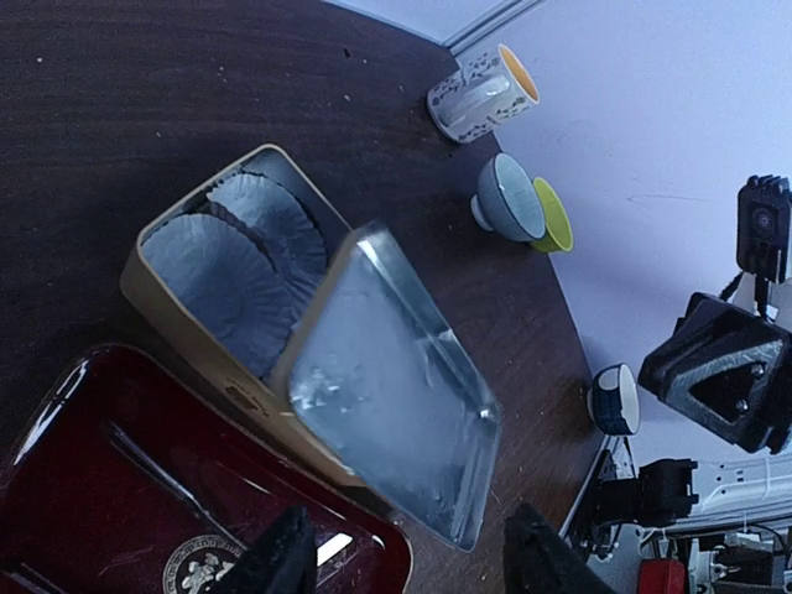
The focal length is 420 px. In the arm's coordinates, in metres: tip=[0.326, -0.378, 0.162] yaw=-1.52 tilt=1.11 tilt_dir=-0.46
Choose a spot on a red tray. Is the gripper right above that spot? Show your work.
Red tray: at (92, 522)
Going straight down, the gripper lands at: (209, 499)
Error right in the picture ≈ -0.061 m
Error up in the picture ≈ -0.023 m
Picture right, in the arm's axes = (cos(yaw), sin(yaw)) = (cos(-1.52), sin(-1.52)) = (0.051, -0.999)
Picture up, in the arm's axes = (-sin(yaw), cos(yaw)) = (0.999, 0.051)
Move = error right * picture right + error up * picture up = -0.061 * (0.051, -0.999) + (-0.023) * (0.999, 0.051) = (-0.026, 0.060) m
Target = tip + move = (0.326, -0.378) + (-0.026, 0.060) = (0.300, -0.318) m
Length of the move = sqrt((-0.026)^2 + 0.060^2) = 0.065 m
Lined up (within 0.02 m)? 0.065 >= 0.02, so no
